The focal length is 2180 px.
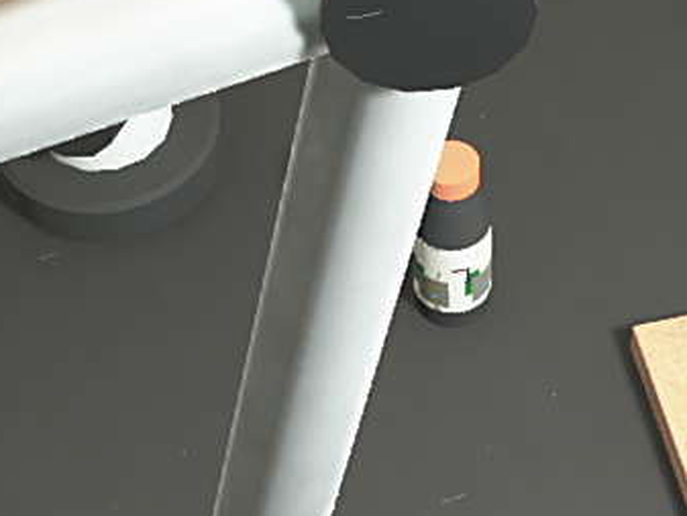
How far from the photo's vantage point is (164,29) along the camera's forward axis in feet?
1.849

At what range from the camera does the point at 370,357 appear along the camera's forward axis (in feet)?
2.319

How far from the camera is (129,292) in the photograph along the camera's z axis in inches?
49.91

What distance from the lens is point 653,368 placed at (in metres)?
1.191

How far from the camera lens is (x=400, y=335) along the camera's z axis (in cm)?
123.9

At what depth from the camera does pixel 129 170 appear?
1278 millimetres

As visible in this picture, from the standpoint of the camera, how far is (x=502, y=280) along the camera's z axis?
1.259m

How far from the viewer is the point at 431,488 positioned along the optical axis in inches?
46.33
